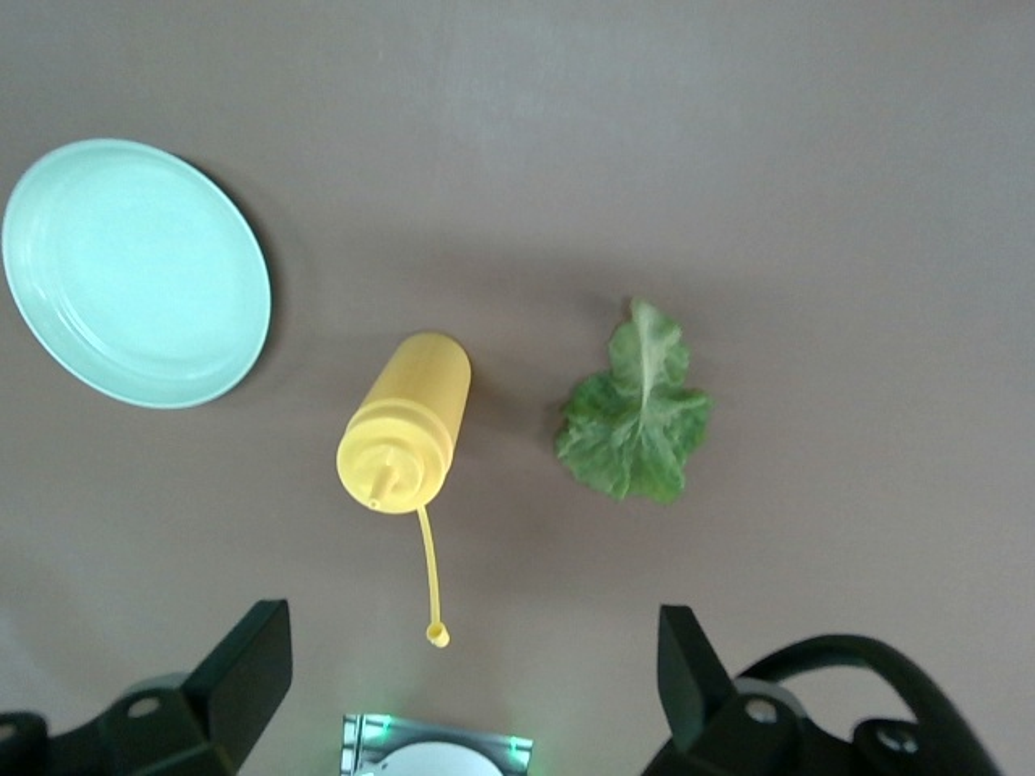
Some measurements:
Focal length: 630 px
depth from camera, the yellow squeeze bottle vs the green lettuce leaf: closer
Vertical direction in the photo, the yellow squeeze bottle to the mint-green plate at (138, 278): up.
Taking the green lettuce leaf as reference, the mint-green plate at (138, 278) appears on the left side in the photo.
